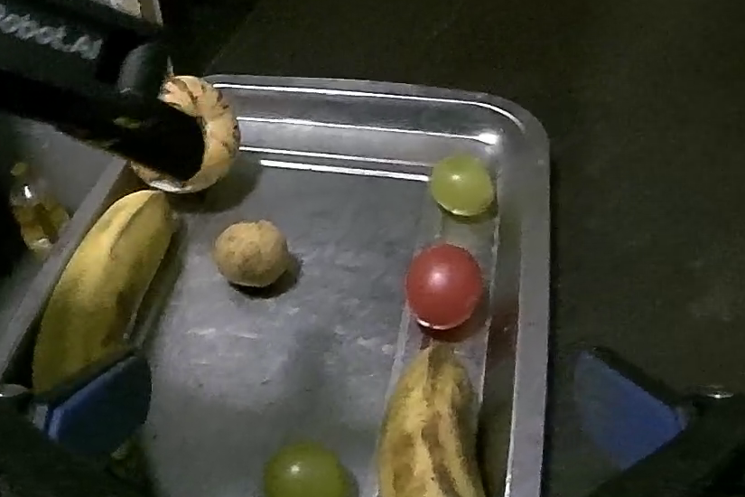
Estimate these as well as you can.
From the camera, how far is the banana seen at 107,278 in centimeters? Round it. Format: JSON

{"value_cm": 24}

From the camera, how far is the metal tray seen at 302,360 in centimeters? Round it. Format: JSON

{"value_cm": 25}

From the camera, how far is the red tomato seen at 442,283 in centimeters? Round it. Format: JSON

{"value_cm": 24}

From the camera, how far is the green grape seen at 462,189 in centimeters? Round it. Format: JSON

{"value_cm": 29}

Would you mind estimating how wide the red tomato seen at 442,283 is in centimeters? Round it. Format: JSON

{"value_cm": 3}

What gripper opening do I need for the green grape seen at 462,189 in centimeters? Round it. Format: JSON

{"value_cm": 3}

